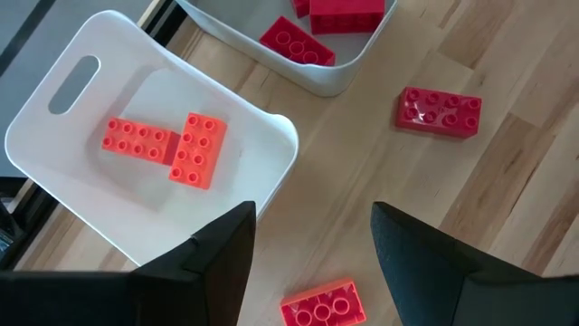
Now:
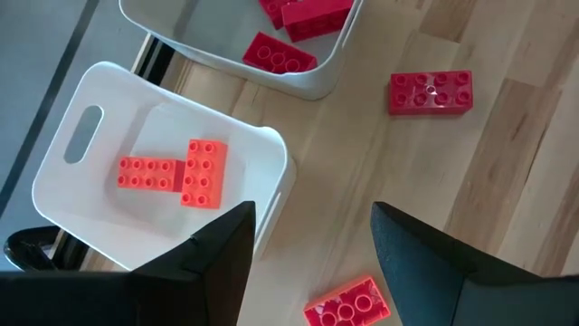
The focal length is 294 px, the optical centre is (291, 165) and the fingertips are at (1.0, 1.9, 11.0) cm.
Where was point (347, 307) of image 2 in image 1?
[325, 307]
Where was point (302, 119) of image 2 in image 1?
[309, 114]
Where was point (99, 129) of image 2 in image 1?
[92, 83]
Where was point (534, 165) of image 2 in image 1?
[519, 199]
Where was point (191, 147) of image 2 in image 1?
[190, 120]
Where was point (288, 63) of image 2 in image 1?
[306, 54]
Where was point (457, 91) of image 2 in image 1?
[465, 115]
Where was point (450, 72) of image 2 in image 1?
[461, 97]
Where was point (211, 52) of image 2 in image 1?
[228, 24]
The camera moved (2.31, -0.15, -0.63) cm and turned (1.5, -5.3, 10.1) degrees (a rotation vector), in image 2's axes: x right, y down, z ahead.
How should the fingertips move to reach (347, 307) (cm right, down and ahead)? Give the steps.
Match in image 1: (325, 307)
Lens distortion: small
Without the rotation = (325, 307) rotated by (-1.5, 5.3, -10.1) degrees = (379, 309)
Disparity in x = 379 - 347 = 32 px
Pixels from centre = 379 - 291 = 88 px
Depth = (focal length * move right - pixels from centre * move ahead) / disparity = (294 * 2.31 - 88 * (-0.63)) / 32 = (679.14 - (-55.44)) / 32 = 734.58 / 32 = 23.0 cm
Right of the camera = (x - centre x) * depth / focal length = (347 - 291) * 23.0 / 294 = 4.4 cm
Down from the camera = (y - centre y) * depth / focal length = (307 - 165) * 23.0 / 294 = 11.1 cm
Offset = (right, down, depth) - fingertips = (4.4, 11.1, 23.0) - (1.0, 1.9, 11.0) = (3.4, 9.2, 12.0) cm
If I closed now, would that point be between the fingertips? no
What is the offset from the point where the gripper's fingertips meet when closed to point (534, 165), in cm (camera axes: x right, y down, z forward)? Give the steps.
Match in image 1: (519, 199)
Lens distortion: small
Without the rotation = (519, 199) rotated by (-1.5, 5.3, -10.1) degrees = (570, 163)
Disparity in x = 570 - 534 = 36 px
Pixels from centre = 570 - 291 = 279 px
Depth = (focal length * move right - pixels from centre * move ahead) / disparity = (294 * 2.31 - 279 * (-0.63)) / 36 = (679.14 - (-175.77)) / 36 = 854.91 / 36 = 23.7 cm
Right of the camera: about 19.8 cm
Down from the camera: about 0.0 cm
Offset = (right, down, depth) - fingertips = (19.8, 0.0, 23.7) - (1.0, 1.9, 11.0) = (18.8, -1.9, 12.7) cm
If I closed now, would that point be between the fingertips? no
